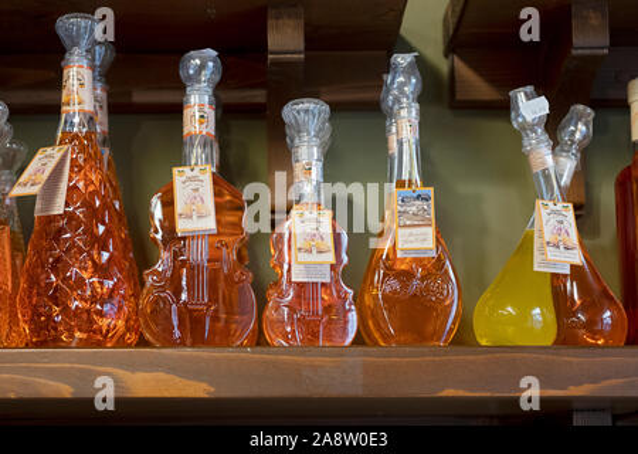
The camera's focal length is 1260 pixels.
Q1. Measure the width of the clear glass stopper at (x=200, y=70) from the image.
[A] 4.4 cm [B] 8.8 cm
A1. A

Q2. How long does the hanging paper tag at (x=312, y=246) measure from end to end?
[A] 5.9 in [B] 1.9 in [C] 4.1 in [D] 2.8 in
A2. D

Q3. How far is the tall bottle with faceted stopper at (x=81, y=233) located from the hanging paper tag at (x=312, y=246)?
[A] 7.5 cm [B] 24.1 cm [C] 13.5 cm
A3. B

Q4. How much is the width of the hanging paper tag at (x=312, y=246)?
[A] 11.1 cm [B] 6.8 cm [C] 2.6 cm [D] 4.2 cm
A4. D

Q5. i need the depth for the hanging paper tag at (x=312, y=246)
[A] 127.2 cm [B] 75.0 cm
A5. A

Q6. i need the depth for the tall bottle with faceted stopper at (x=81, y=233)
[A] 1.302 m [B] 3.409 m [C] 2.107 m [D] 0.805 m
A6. A

